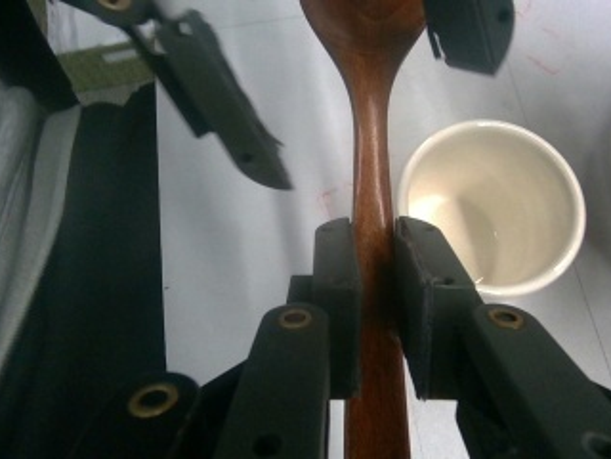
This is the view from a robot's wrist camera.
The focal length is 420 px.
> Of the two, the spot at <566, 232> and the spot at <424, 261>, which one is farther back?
the spot at <566, 232>
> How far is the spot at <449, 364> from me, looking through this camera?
73 millimeters
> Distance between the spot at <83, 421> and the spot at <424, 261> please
261 millimeters
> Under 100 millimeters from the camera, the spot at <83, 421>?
no
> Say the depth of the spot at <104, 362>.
264 millimeters
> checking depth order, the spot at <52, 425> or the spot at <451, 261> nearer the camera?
the spot at <451, 261>
